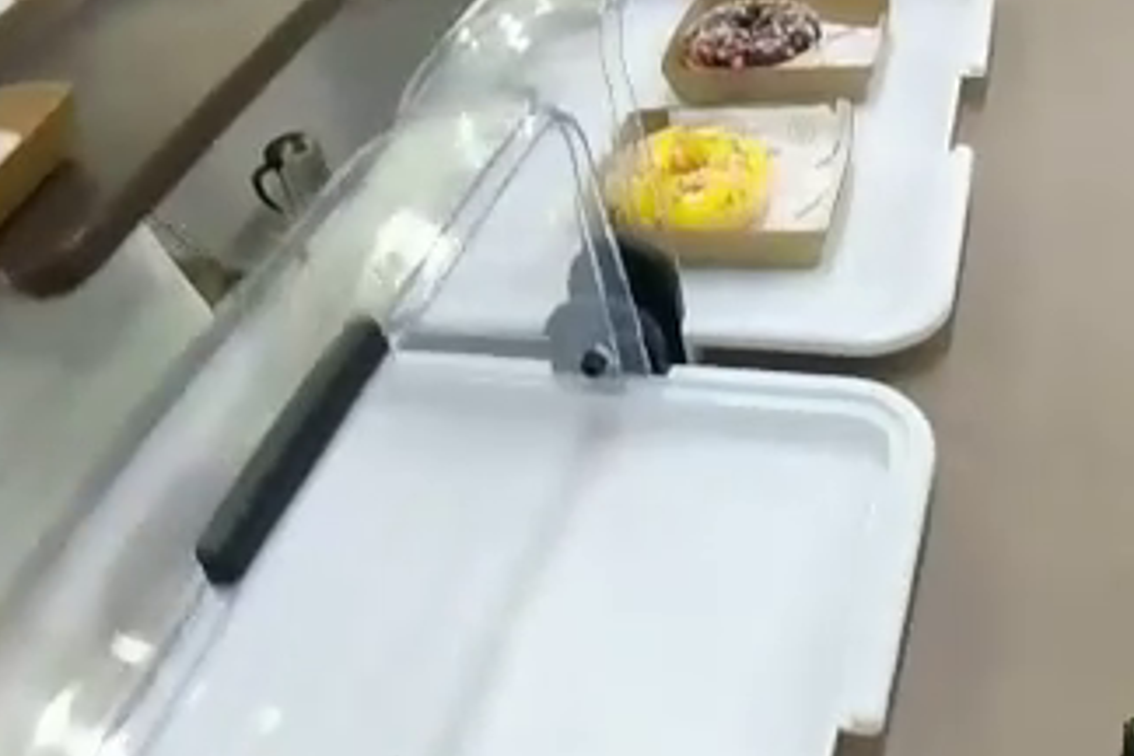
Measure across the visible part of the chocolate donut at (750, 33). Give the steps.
Physical size ≈ 8.4 cm
Edge pixels: (694, 33), (820, 33)
Size in pixels = 820 - 694 = 126 px
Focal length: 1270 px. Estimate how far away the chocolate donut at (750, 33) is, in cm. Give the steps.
Distance from the camera = focal length * physical size / size in pixels = 1270 * 8.4 / 126 = 84.7 cm
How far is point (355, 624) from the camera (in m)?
0.531
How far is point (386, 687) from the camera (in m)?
0.504
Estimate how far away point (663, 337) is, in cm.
57.8
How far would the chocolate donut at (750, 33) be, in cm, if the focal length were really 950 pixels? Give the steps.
Distance from the camera = focal length * physical size / size in pixels = 950 * 8.4 / 126 = 63.3 cm
